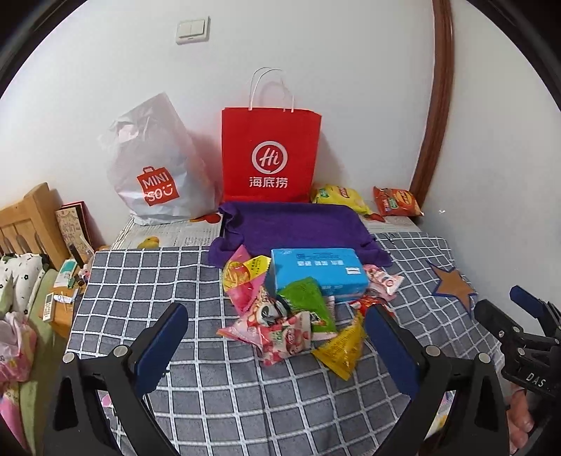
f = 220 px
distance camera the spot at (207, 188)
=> 51.2 centimeters
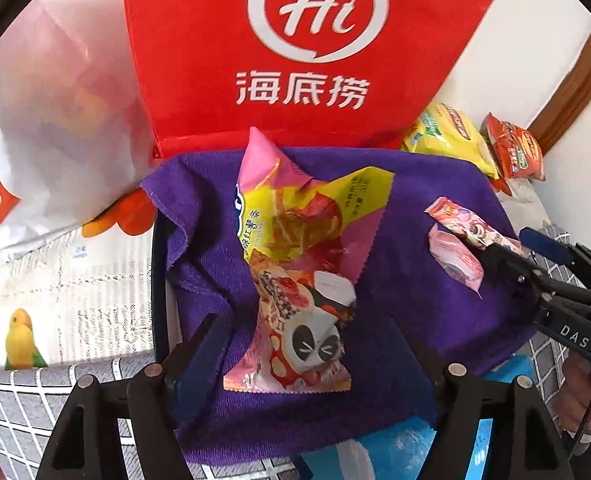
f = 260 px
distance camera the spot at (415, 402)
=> 6.7 centimeters
